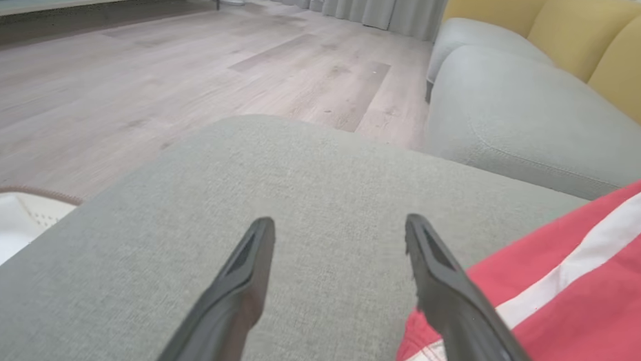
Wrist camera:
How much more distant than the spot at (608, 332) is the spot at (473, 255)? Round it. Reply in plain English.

The front-to-back separation from the spot at (608, 332) back to the spot at (473, 255) is 0.11 metres.

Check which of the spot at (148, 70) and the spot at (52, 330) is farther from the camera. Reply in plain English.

In this photo, of the spot at (148, 70) and the spot at (52, 330), the more distant one is the spot at (148, 70).

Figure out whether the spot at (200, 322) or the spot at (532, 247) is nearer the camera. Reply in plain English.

Comparing the spot at (532, 247) with the spot at (200, 322), the nearer to the camera is the spot at (200, 322).

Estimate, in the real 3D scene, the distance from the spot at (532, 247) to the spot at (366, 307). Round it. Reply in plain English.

Taking depth into account, the spot at (532, 247) and the spot at (366, 307) are 0.12 metres apart.

